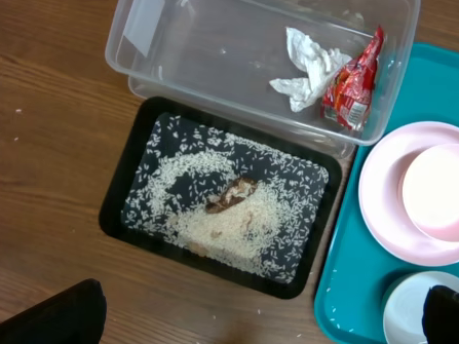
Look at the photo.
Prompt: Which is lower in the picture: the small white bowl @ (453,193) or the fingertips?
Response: the fingertips

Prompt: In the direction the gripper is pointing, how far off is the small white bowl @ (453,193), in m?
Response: 0.294 m

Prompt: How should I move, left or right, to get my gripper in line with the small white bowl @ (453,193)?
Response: right

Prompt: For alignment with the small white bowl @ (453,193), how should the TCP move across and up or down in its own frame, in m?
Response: 0.233 m to the right and 0.124 m down

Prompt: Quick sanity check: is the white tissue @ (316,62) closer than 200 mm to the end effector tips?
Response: nope

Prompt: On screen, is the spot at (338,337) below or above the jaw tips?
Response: below

